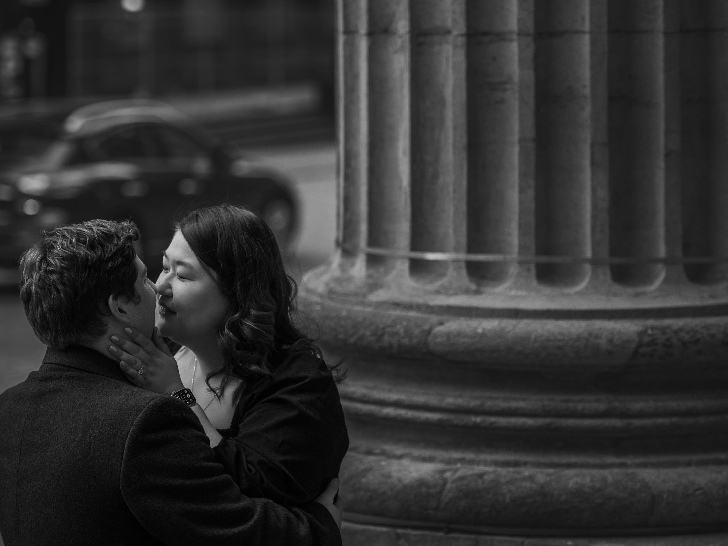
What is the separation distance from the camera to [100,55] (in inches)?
1077

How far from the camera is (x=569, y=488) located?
3.44m

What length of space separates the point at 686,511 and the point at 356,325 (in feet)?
3.51

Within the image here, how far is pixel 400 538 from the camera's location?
3.59m

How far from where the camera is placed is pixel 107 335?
7.93 ft

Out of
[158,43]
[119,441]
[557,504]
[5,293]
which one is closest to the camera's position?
[119,441]

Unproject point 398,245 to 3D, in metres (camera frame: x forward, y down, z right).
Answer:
(3.83, -0.08, 0.10)

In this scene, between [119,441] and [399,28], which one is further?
[399,28]

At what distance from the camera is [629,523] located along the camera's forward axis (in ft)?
11.3

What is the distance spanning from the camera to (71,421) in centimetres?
234

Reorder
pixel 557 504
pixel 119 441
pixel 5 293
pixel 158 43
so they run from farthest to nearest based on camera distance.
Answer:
pixel 158 43, pixel 5 293, pixel 557 504, pixel 119 441

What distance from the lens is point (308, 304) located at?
156 inches

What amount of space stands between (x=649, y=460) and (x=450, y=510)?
0.57 meters

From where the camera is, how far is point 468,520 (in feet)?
11.5

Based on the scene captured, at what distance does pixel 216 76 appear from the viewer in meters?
30.0

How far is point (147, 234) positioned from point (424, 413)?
9333 millimetres

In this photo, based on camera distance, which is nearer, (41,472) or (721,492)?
(41,472)

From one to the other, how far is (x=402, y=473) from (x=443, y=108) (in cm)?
106

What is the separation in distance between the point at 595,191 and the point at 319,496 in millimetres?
1436

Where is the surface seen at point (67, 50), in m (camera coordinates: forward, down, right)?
(26.22, -4.58, -6.11)

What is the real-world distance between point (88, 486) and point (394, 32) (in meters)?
1.92

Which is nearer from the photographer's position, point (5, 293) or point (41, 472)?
point (41, 472)

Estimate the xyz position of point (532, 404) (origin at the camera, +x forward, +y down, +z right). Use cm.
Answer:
(354, 37, 47)
